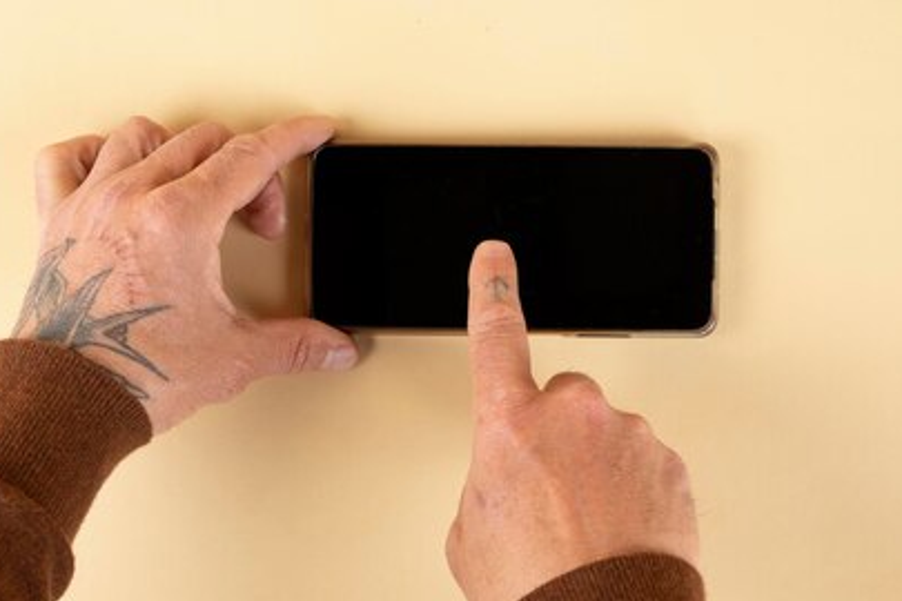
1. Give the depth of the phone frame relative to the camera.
I'd estimate 22.1 inches.
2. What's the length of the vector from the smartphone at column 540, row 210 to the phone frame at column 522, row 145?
I get 1.1 inches.
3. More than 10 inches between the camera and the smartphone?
yep
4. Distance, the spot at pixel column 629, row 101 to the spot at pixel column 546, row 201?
Straight line: 2.2 inches.
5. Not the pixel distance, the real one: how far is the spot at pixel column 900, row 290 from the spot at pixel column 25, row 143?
Best guess: 14.8 inches.
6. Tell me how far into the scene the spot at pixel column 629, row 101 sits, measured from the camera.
Close to 22.4 inches.
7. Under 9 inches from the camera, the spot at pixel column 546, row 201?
nope
